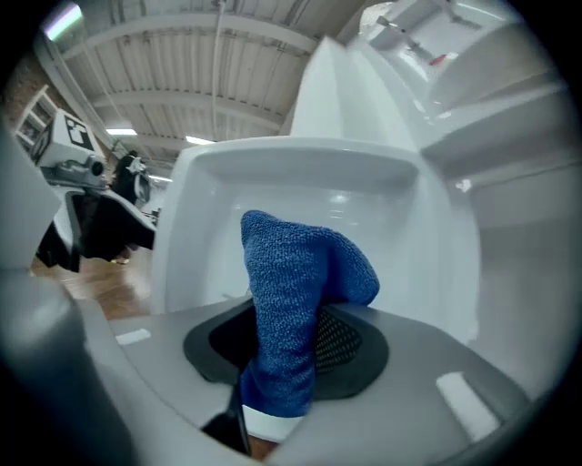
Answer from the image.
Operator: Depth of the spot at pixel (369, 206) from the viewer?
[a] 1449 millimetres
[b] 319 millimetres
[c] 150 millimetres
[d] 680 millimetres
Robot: [c] 150 millimetres
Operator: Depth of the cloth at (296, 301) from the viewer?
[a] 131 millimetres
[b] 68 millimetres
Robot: [b] 68 millimetres
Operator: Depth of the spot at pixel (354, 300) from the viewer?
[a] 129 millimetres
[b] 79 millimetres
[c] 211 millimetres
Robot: [b] 79 millimetres
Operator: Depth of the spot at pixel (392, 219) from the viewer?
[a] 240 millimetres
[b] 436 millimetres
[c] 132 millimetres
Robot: [c] 132 millimetres
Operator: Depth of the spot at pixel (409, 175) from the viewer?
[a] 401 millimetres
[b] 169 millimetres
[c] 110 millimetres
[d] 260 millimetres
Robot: [c] 110 millimetres
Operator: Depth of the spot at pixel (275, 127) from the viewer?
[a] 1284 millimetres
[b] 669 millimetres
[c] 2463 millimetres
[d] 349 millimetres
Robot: [c] 2463 millimetres
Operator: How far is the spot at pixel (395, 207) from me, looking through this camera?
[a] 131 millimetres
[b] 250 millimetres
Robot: [a] 131 millimetres
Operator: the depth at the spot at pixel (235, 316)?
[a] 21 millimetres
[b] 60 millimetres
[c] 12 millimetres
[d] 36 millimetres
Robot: [b] 60 millimetres
